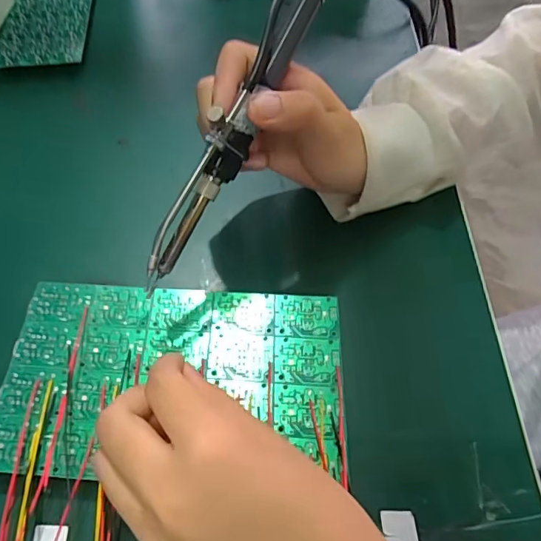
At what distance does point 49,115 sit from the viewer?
0.372 meters

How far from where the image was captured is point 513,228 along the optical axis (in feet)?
3.904

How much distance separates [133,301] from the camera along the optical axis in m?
0.262

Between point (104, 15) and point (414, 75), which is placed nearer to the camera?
point (414, 75)

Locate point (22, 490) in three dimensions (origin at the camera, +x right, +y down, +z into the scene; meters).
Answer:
(-0.115, 0.101, 0.207)

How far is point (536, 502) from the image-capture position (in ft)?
0.775

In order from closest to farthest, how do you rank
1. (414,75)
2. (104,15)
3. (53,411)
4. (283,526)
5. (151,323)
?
(283,526) → (53,411) → (151,323) → (414,75) → (104,15)

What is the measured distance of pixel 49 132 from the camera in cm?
36.9

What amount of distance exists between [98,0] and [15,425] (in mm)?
418

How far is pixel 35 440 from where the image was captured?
22.0 cm

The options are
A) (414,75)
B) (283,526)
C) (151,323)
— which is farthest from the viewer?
(414,75)

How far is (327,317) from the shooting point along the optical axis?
26.4 centimetres

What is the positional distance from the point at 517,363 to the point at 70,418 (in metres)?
0.329

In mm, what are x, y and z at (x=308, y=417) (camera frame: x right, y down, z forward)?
(16, 71, 236)

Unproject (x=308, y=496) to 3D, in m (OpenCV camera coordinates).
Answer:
(0.012, 0.082, 0.177)

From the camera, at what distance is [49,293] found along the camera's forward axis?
26.1 centimetres

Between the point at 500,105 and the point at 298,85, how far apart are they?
14.2 centimetres

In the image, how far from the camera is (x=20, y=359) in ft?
0.787

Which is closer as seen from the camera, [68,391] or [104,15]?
[68,391]

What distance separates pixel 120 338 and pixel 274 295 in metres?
0.089

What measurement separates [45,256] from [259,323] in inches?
7.80

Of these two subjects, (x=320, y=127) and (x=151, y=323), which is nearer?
(x=320, y=127)

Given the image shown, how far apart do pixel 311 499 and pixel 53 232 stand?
0.285m
